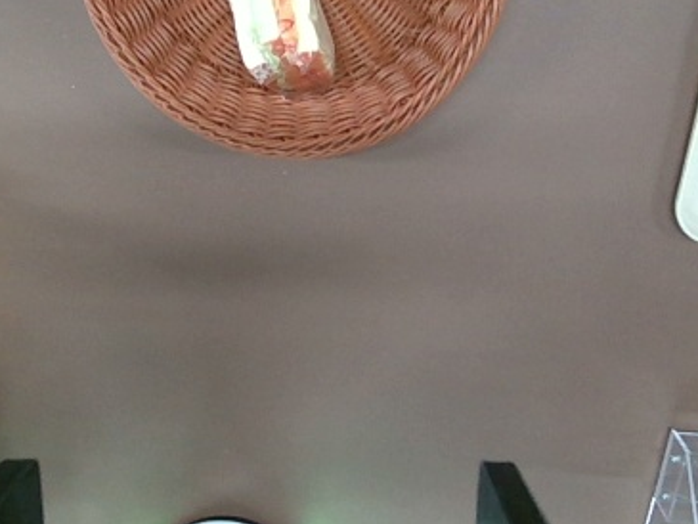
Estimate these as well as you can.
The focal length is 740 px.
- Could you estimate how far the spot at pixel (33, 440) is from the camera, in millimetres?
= 705
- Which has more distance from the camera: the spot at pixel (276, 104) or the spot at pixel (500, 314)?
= spot at pixel (500, 314)
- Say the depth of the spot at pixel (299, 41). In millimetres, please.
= 432
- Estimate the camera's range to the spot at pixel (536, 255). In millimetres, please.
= 614
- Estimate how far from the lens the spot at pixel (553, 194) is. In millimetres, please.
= 593
